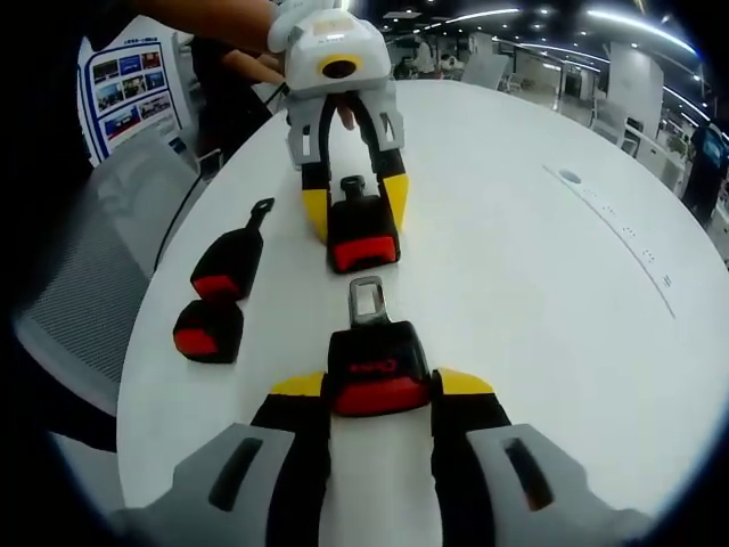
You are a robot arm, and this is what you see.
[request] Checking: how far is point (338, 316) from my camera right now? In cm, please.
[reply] 16.3
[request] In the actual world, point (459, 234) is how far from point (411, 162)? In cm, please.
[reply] 16.7
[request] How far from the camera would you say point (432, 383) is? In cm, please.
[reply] 10.4
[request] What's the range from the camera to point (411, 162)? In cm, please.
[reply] 31.6
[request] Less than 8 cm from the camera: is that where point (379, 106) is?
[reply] No.
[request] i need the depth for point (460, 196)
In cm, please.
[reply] 24.5
